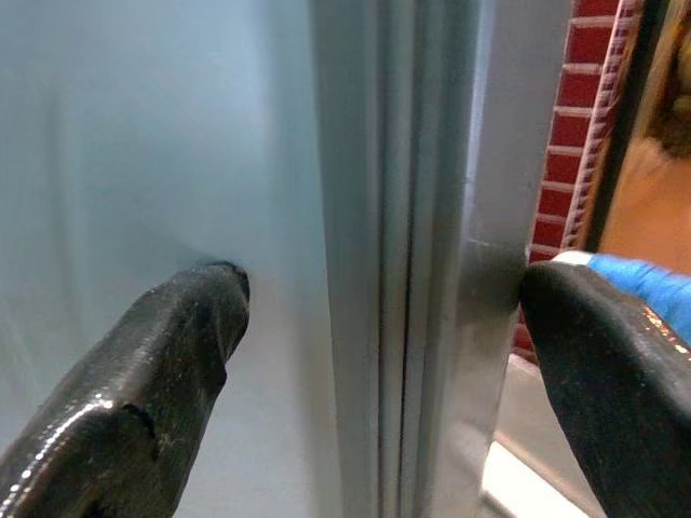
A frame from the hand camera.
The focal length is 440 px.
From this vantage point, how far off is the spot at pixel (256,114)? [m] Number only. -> 0.08
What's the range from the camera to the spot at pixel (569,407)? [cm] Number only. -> 8
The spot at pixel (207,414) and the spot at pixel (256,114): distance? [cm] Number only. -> 6
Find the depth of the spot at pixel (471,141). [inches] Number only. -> 3
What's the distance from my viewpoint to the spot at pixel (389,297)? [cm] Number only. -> 9
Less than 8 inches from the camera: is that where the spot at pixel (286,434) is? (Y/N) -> Y.
